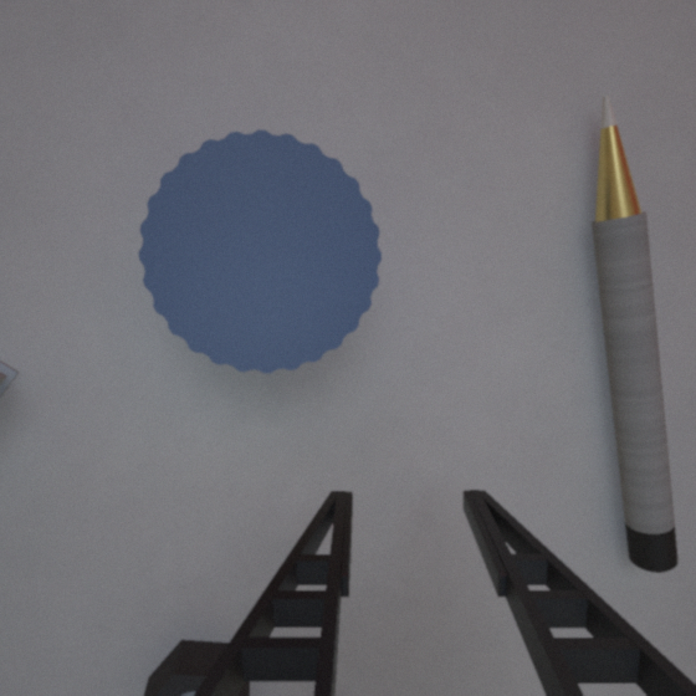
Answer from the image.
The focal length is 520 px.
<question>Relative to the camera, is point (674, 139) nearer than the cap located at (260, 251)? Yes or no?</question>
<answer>no</answer>
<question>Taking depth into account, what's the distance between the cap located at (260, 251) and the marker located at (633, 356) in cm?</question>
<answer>10.9 centimeters</answer>
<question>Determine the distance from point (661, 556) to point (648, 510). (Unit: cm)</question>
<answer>1.6 centimeters</answer>
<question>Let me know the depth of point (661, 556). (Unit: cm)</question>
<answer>15.9 centimeters</answer>
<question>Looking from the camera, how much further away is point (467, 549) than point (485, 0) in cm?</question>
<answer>2.5 centimeters</answer>
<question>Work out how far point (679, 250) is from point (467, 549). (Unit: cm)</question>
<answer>11.3 centimeters</answer>
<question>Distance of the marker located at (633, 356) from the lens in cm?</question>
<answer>14.7 centimeters</answer>
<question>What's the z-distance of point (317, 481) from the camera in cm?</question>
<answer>15.1 centimeters</answer>
